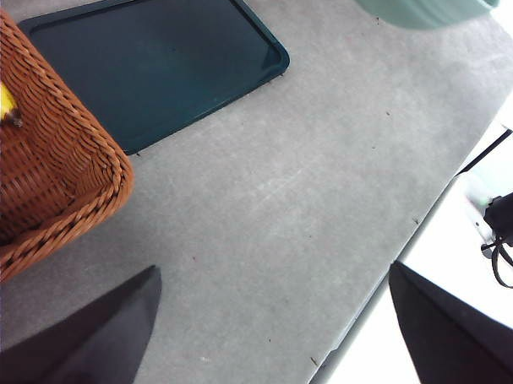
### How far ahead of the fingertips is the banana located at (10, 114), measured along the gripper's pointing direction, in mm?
179mm

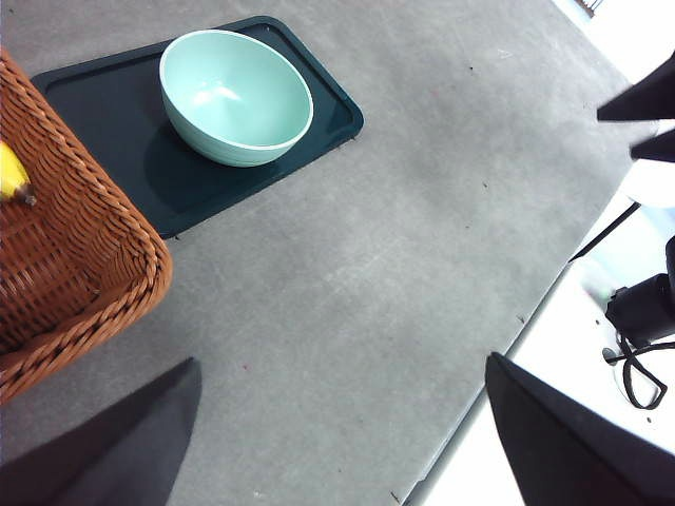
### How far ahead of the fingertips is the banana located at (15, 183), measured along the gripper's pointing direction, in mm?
179mm

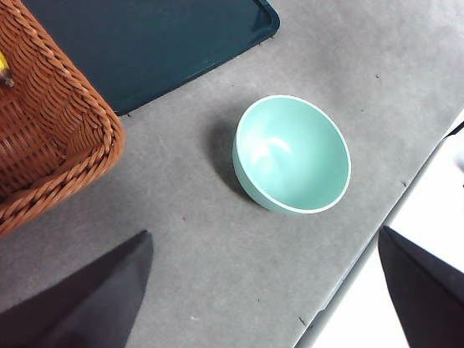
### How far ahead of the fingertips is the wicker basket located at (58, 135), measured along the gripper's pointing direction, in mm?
186mm

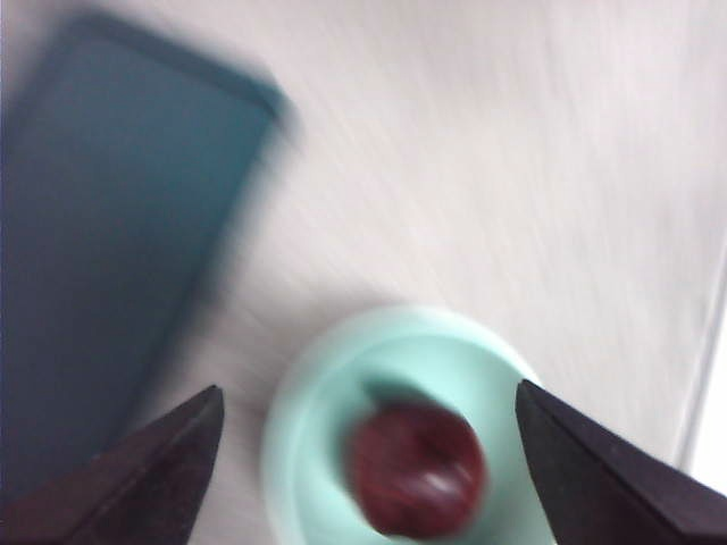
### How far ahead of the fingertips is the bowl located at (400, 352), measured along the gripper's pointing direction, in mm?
109mm

